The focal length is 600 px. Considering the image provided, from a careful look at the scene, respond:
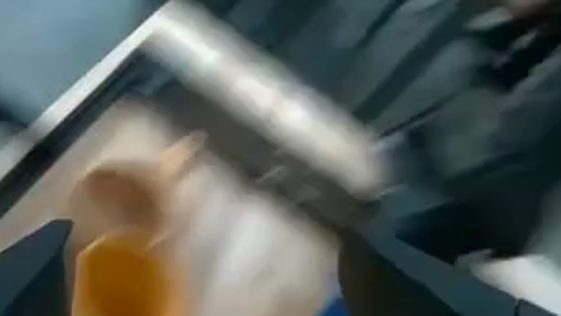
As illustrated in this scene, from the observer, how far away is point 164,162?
0.578 meters

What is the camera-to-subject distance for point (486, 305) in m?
0.079

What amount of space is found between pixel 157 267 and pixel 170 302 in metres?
0.025

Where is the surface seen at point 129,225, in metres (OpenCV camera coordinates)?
(-0.123, 0.055, 0.476)

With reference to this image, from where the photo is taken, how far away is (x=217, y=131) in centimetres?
63.2

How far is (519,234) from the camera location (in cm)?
51.8

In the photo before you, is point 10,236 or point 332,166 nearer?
point 10,236

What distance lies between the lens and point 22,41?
1692 millimetres

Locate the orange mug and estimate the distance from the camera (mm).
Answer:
[122,294], 403 mm

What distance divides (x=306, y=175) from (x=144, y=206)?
0.221 m

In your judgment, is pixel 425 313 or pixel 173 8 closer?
pixel 425 313

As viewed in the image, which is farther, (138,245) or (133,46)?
(133,46)

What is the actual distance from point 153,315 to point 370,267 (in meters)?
0.332

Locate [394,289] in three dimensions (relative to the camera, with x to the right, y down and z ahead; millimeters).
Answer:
(16, 19, 90)

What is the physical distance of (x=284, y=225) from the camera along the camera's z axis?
0.620m

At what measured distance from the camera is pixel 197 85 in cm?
65.1

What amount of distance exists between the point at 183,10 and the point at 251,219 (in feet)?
0.938

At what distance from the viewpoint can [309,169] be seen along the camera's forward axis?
26.23 inches
